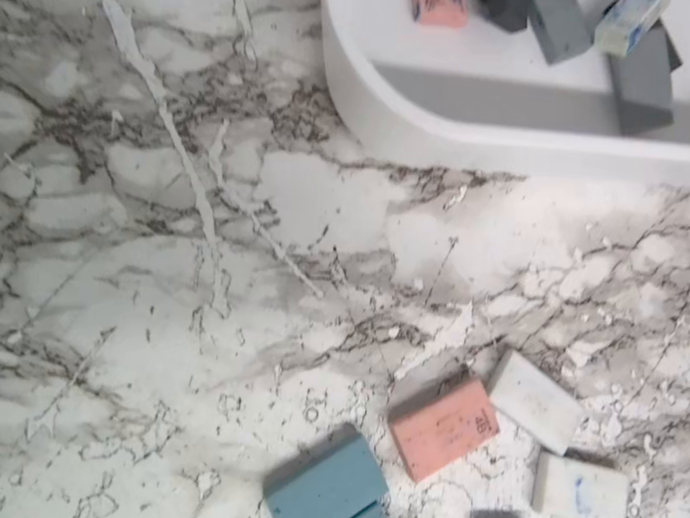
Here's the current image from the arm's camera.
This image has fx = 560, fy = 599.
> In the image, is the white eraser near (526, 394) down or up with respect to the blue eraser near (339, 483)?
Up
> Work out the camera-relative left/right, up/down and forward/back move that takes the white eraser near (526, 394) to the spot where the pink eraser near (449, 429) is. Measure in millimetres.
35 mm left; 11 mm down; 12 mm back
> Across the image, toward the pink eraser near (449, 429), which way does the blue eraser near (339, 483) need to go? Left or right?
Right
